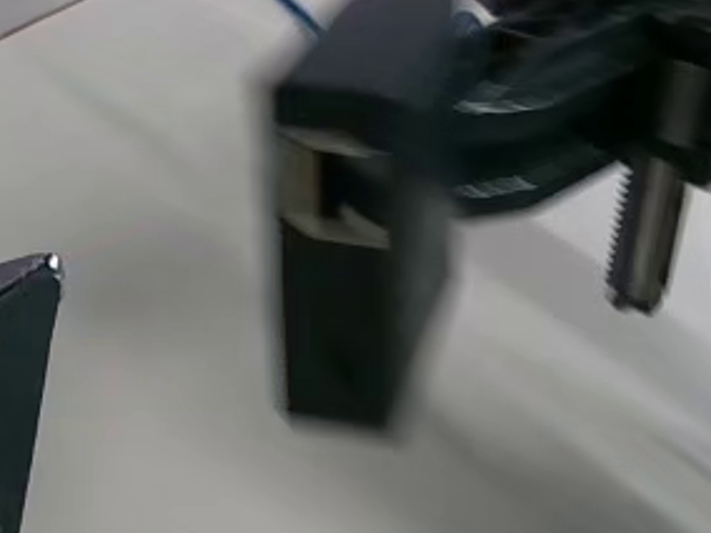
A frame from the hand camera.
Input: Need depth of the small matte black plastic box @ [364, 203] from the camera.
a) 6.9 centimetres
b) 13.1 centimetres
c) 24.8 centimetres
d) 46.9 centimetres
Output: b) 13.1 centimetres
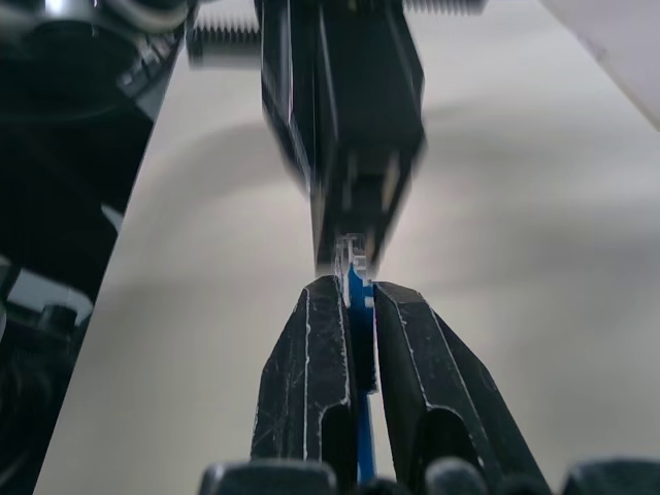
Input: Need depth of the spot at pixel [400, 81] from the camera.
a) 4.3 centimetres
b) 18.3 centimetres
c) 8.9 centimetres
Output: c) 8.9 centimetres
